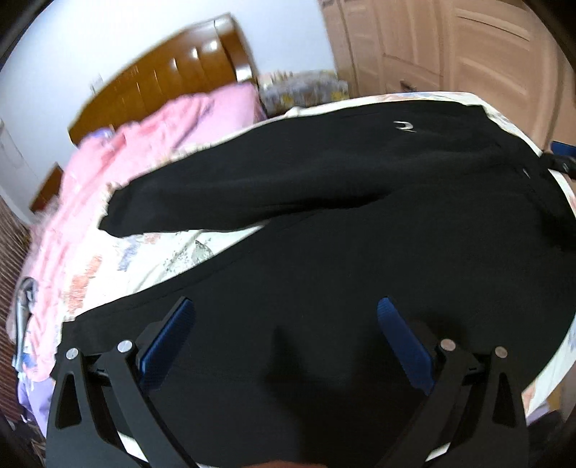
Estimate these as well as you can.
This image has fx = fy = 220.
Query: Compared with pixel (319, 248), is pixel (120, 121) closer to the camera? True or false?
Result: False.
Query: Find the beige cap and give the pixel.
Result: I don't see any beige cap in this image.
Query: What's the range from the camera to pixel (293, 313)?
Result: 0.189 m.
Query: Quick sanity check: the floral bedsheet at (151, 259) more than 0.14 m out from the camera? True or false?
Result: True.
